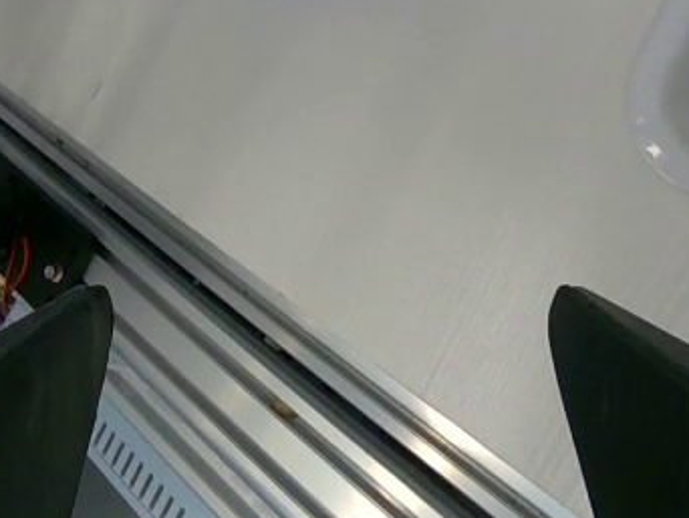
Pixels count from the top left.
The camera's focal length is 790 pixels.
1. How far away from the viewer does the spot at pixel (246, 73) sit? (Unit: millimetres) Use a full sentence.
The estimated depth of the spot at pixel (246, 73) from the camera is 502 millimetres.
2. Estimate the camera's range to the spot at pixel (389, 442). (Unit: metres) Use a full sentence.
From where the picture was taken, the spot at pixel (389, 442) is about 0.417 metres away.
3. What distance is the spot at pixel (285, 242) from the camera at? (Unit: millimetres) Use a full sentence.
Measured from the camera, the spot at pixel (285, 242) is 467 millimetres away.
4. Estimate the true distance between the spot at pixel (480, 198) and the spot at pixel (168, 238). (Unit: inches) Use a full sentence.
The Euclidean distance from the spot at pixel (480, 198) to the spot at pixel (168, 238) measures 8.8 inches.
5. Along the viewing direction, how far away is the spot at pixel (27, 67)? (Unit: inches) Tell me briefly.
The depth of the spot at pixel (27, 67) is 25.2 inches.
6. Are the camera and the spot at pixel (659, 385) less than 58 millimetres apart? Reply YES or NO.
NO
